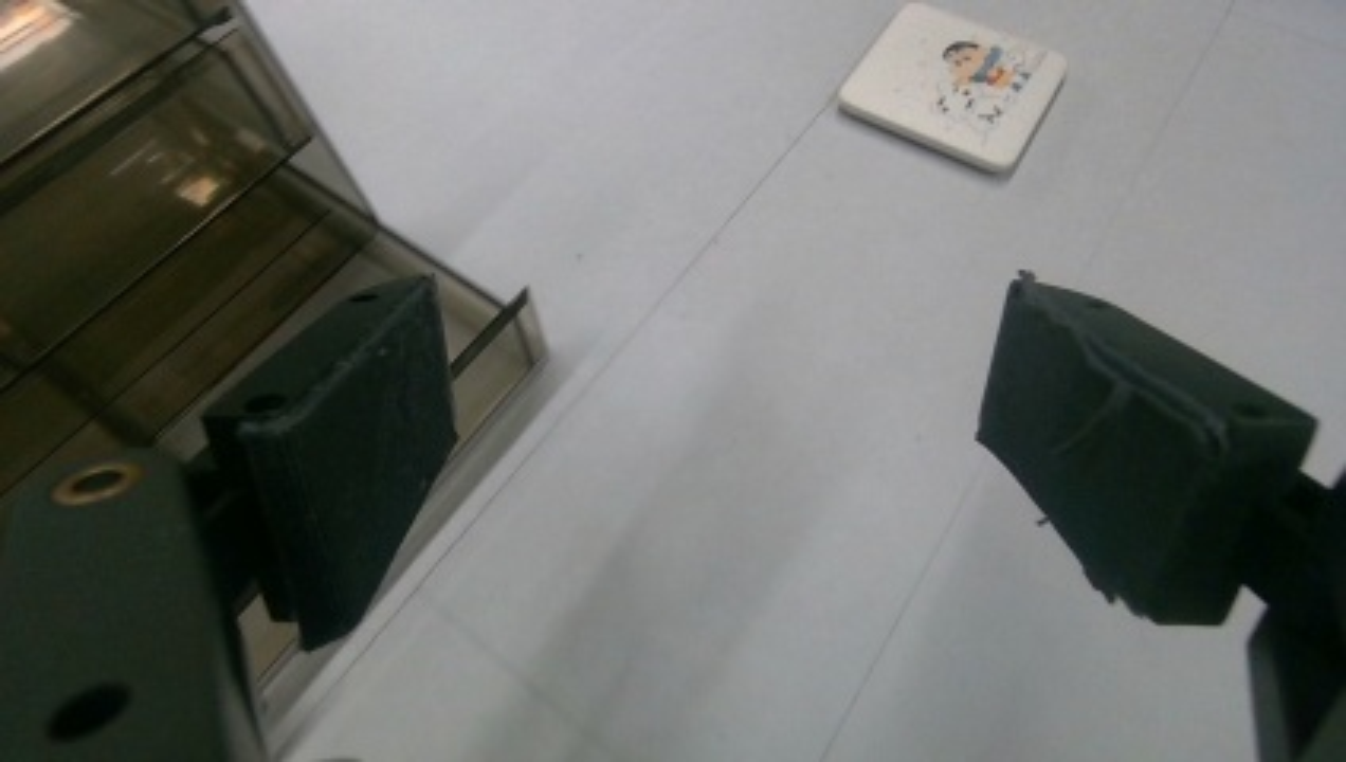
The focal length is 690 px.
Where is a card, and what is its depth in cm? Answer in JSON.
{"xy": [953, 84], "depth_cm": 22.1}
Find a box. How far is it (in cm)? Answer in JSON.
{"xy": [144, 239], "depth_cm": 15.2}
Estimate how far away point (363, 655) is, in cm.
15.1
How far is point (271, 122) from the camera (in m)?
0.157
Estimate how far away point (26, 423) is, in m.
0.177
